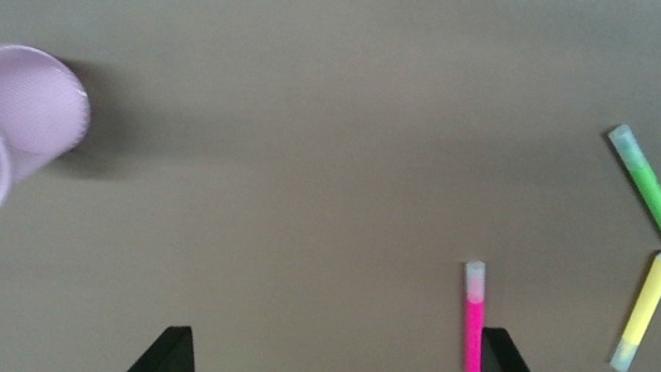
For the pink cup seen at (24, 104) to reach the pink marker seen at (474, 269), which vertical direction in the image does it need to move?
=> down
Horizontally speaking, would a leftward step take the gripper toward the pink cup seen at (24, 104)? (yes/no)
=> yes
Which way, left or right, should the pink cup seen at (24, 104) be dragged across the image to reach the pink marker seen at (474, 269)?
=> right
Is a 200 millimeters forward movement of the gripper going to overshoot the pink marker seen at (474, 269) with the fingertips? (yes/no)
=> no
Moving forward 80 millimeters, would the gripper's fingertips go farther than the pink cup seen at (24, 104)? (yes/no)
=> no
